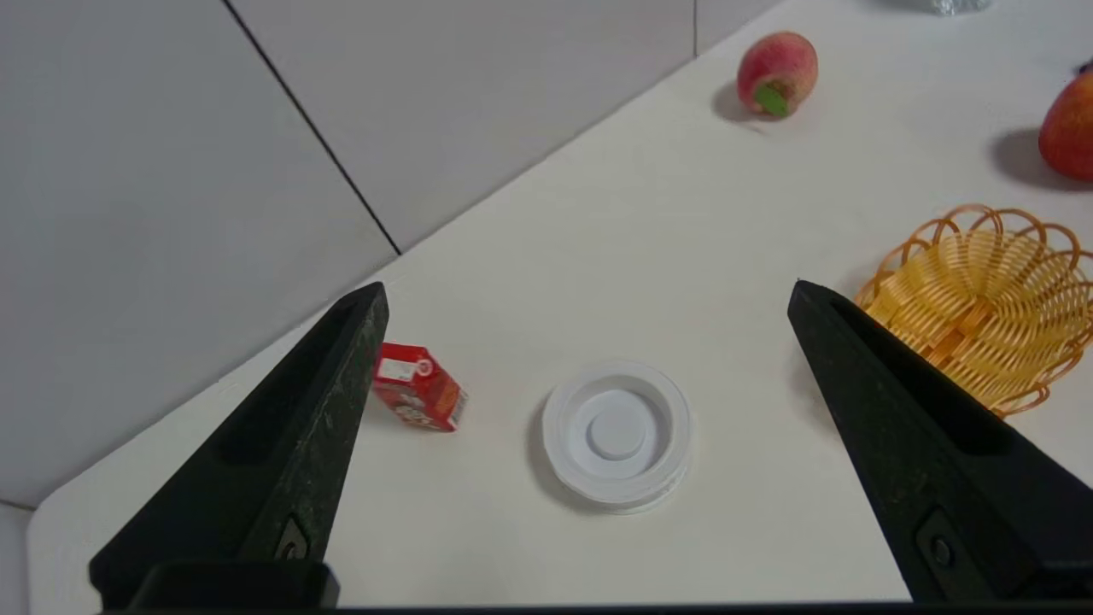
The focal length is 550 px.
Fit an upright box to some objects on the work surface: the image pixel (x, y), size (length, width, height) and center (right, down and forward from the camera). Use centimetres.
1. red small box: [407, 378]; [4.3, 3.4, 9.0]; [-9.0, 6.7, 41.4] cm
2. white round container: [616, 434]; [10.0, 9.9, 3.4]; [5.2, 9.3, 39.2] cm

